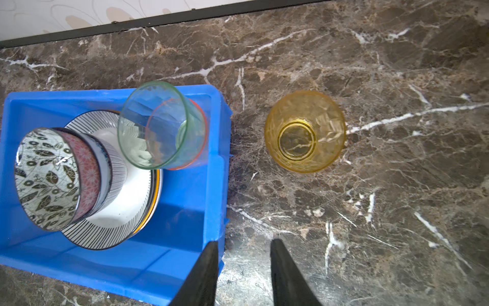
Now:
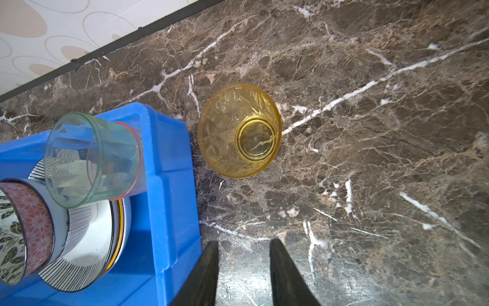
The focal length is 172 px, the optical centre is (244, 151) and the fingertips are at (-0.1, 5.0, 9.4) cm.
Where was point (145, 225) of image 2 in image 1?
[171, 199]
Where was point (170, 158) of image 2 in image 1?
[223, 142]
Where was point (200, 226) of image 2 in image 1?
[227, 210]
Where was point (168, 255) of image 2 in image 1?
[219, 228]
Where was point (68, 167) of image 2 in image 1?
[132, 130]
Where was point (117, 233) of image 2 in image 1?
[150, 201]
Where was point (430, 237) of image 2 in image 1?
[432, 253]
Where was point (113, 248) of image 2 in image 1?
[144, 215]
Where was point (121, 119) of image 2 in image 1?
[190, 96]
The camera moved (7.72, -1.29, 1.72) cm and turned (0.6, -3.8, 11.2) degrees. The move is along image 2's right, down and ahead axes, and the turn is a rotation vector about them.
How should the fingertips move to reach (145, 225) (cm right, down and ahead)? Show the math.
In image 1: (171, 199)
Lens distortion: small
With the camera's turn undone = (171, 199) rotated by (-0.6, 3.8, -11.2) degrees = (194, 212)
Shift in x = 194 - 145 = 49 px
Pixels from centre = 194 - 244 = -50 px
Depth = (focal length * move right - pixels from centre * move ahead) / shift = (172 * 7.72 - (-50) * 1.72) / 49 = (1327.84 - (-86)) / 49 = 1413.84 / 49 = 28.9 cm
Right of the camera ~ -16.7 cm
Down from the camera ~ 11.7 cm
Offset = (right, down, depth) - fingertips = (-16.7, 11.7, 28.9) - (-0.1, 5.0, 9.4) = (-16.6, 6.7, 19.5) cm
If I closed now, would that point be between the fingertips? no
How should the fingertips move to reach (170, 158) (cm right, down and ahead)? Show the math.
In image 1: (223, 142)
Lens distortion: small
With the camera's turn undone = (223, 142) rotated by (-0.6, 3.8, -11.2) degrees = (233, 147)
Shift in x = 233 - 170 = 63 px
Pixels from centre = 233 - 244 = -11 px
Depth = (focal length * move right - pixels from centre * move ahead) / shift = (172 * 7.72 - (-11) * 1.72) / 63 = (1327.84 - (-18.92)) / 63 = 1346.76 / 63 = 21.4 cm
Right of the camera = (x - centre x) * depth / focal length = (170 - 244) * 21.4 / 172 = -9.2 cm
Down from the camera = (y - centre y) * depth / focal length = (158 - 151) * 21.4 / 172 = 0.9 cm
Offset = (right, down, depth) - fingertips = (-9.2, 0.9, 21.4) - (-0.1, 5.0, 9.4) = (-9.1, -4.1, 12.0) cm
If I closed now, would that point be between the fingertips? no
